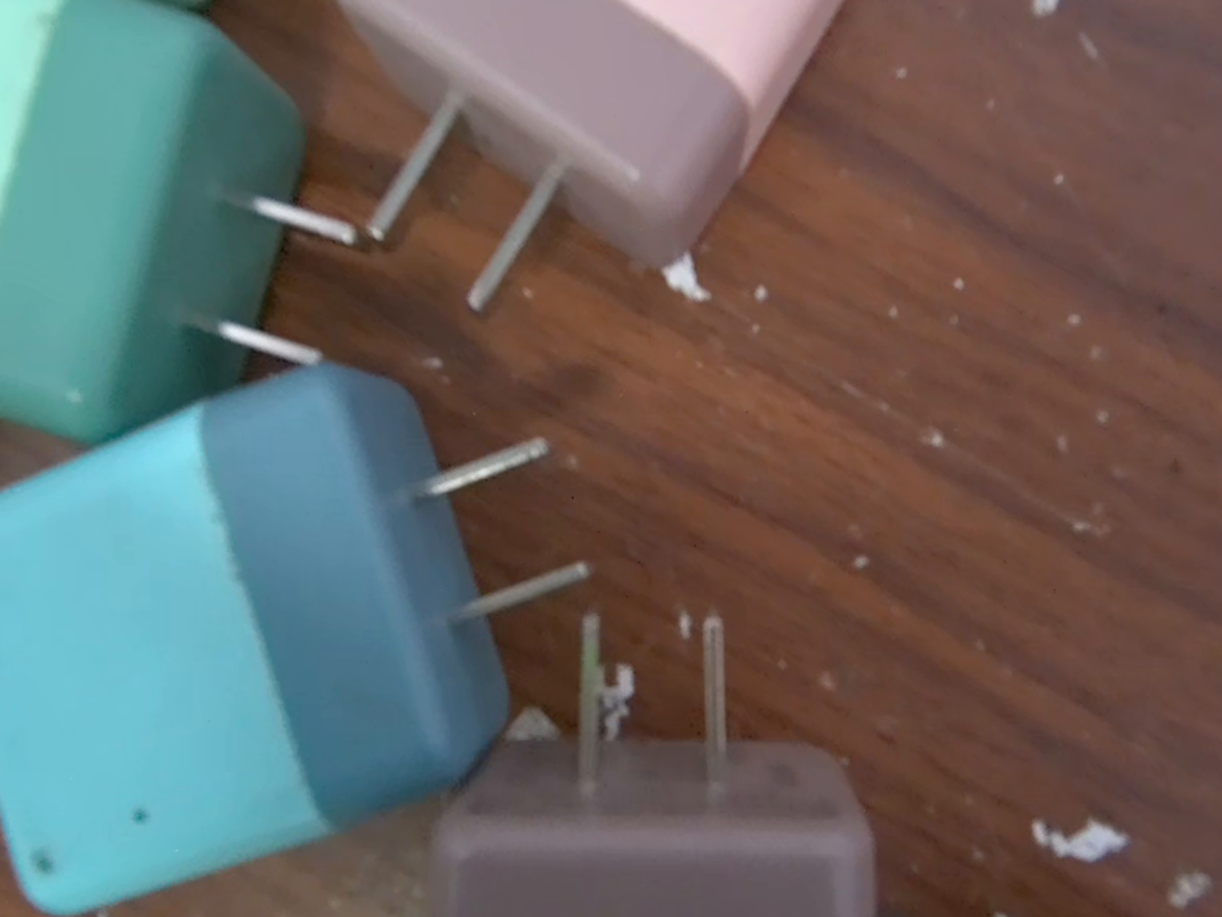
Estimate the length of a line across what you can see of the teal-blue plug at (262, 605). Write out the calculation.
Physical size ≈ 4.3 cm
Edge pixels: (197, 404), (335, 829)
Size in pixels = √((335 − 197)² + (829 − 404)²) = 447 px
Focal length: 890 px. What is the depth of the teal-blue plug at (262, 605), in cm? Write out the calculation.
Distance from the camera = focal length × physical size / size in pixels = 890 × 4.3 / 447 = 8.6 cm
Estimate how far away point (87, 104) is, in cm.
9.4
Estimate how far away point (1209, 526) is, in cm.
11.3
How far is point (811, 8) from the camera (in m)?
0.095
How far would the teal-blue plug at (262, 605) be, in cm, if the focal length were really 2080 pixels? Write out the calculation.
Distance from the camera = focal length × physical size / size in pixels = 2080 × 4.3 / 447 = 20.0 cm
